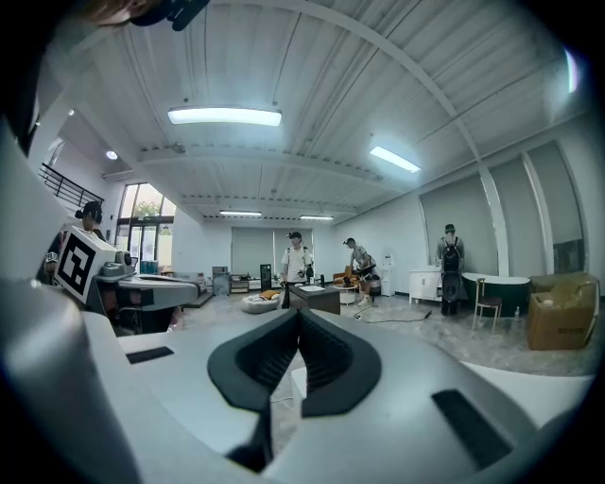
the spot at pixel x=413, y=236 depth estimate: 3.09 m
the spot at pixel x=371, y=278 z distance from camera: 3.47 m
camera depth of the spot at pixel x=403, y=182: 3.07 m
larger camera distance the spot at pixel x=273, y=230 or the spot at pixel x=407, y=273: The spot at pixel x=273, y=230
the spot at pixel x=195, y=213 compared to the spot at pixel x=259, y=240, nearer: The spot at pixel x=195, y=213
